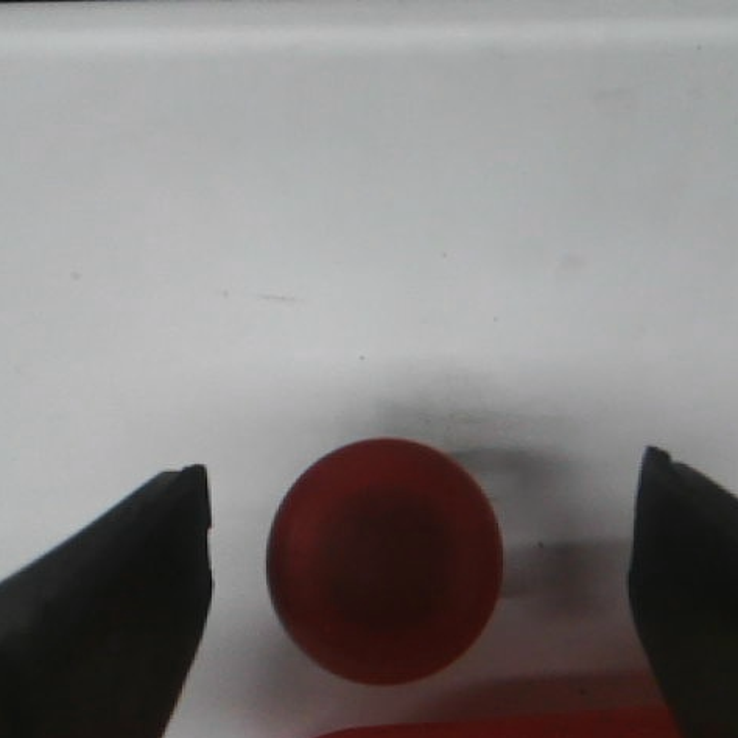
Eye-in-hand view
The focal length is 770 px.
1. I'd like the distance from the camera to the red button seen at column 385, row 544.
11cm
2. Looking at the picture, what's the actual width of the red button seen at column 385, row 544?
3cm
